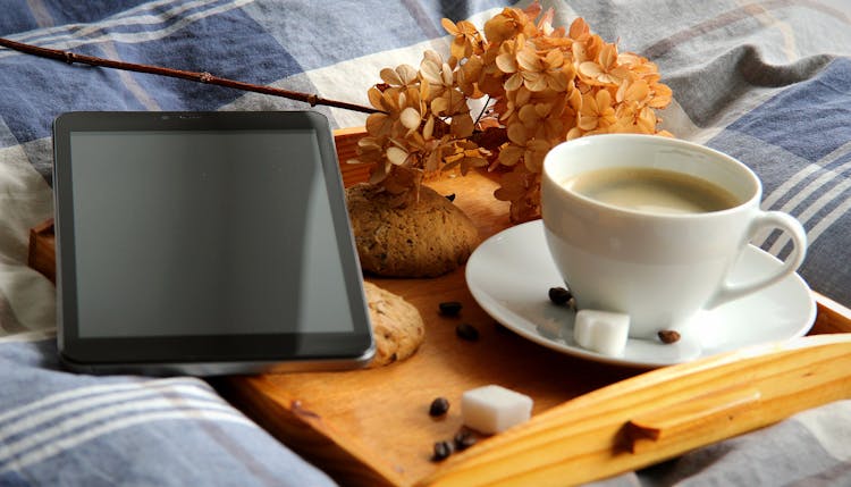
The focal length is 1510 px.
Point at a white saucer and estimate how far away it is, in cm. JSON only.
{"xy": [545, 322], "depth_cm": 66.8}
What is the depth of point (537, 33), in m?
0.747
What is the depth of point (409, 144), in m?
0.729
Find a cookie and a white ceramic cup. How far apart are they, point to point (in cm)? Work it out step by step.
Cookie: pixel (409, 233), depth ≈ 73.1 cm
White ceramic cup: pixel (655, 241), depth ≈ 62.7 cm
Difference in the image plane ≈ 10.4 cm
Depth difference = 73.1 - 62.7 = 10.4 cm
Total distance = √(difference in the image plane² + depth difference²) = √(10.4² + 10.4²) = 14.7 cm
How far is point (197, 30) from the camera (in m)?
0.912
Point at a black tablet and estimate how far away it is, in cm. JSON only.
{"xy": [203, 245], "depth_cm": 65.8}
